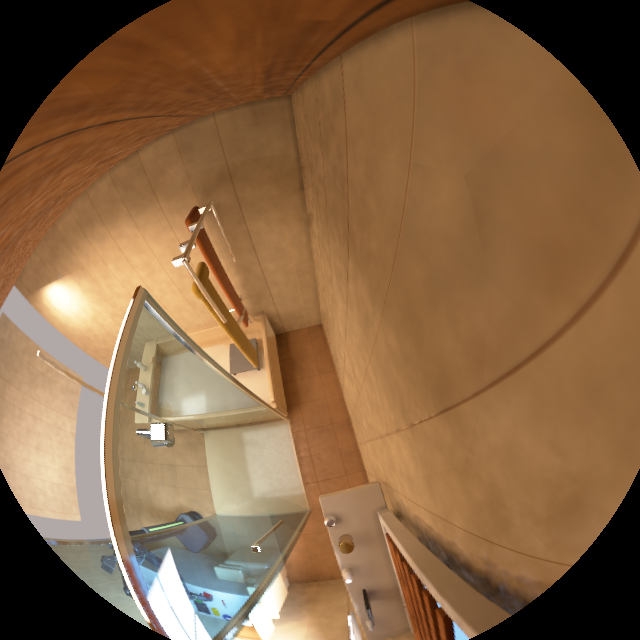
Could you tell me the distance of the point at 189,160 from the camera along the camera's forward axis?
95.7cm

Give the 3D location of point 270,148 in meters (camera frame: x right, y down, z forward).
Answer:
(-0.333, -1.152, 1.076)

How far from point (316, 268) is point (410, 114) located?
175.8 cm

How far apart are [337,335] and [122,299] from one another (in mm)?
2328

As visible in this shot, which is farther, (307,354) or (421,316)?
(307,354)

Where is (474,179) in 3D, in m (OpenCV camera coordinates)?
(0.167, -0.152, 0.151)

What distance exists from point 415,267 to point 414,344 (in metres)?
0.164

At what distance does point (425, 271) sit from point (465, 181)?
0.168m

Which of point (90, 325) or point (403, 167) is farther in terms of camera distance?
point (90, 325)

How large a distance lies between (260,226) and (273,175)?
0.442 m

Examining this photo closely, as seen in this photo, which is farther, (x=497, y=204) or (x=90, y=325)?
(x=90, y=325)

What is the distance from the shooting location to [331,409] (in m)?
2.195

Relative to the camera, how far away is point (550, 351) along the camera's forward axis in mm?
111

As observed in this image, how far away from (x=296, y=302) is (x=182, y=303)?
1294 mm

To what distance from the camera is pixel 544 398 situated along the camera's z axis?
0.380 feet

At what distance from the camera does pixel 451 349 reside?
11.27 inches

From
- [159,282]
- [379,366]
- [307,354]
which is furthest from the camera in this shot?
[307,354]

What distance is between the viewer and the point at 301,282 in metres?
2.178

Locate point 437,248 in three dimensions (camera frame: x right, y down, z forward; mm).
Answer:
(171, -104, 265)

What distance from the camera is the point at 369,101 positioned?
9.68 inches

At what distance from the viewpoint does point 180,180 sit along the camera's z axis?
104.4cm

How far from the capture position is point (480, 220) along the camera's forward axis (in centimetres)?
16.8

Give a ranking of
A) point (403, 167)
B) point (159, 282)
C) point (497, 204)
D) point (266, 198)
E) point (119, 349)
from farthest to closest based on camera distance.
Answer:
point (159, 282) → point (266, 198) → point (119, 349) → point (403, 167) → point (497, 204)
